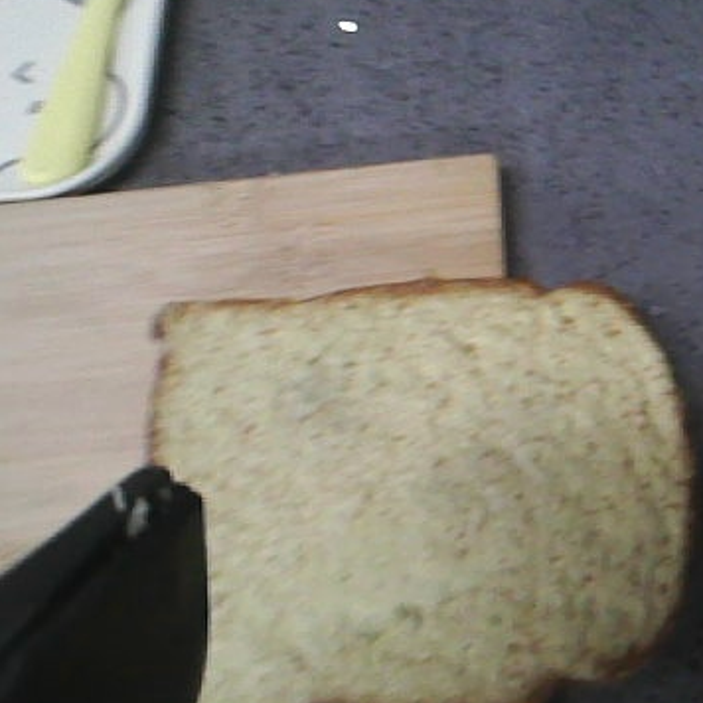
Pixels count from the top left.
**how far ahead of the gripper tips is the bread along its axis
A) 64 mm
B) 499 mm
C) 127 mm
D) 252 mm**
C)

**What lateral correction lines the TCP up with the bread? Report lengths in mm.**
Left: 10 mm.

